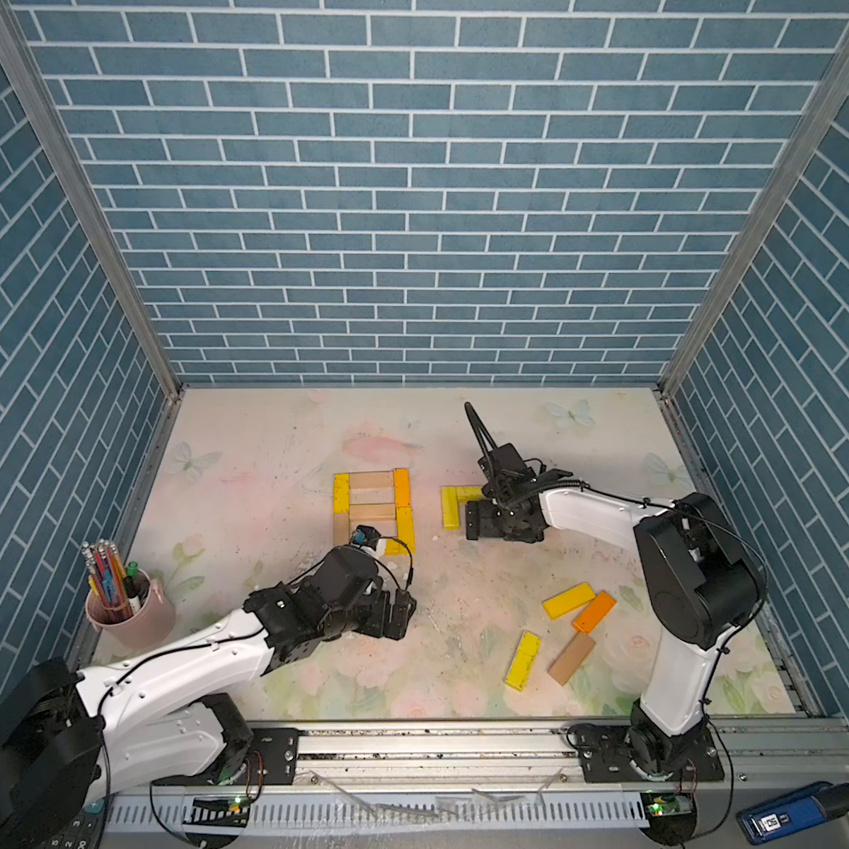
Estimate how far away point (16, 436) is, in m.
0.762
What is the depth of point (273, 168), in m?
0.886
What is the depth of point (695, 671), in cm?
56.4
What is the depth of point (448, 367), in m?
1.233
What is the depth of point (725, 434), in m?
1.066
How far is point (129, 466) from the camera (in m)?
1.087
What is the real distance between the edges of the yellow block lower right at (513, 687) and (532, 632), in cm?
9.0
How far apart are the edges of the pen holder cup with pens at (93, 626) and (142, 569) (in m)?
0.107
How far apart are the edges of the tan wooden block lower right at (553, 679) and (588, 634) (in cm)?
9.5
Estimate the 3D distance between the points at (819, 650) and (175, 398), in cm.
135.1
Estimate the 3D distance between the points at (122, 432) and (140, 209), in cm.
43.1
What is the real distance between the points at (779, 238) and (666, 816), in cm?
94.8
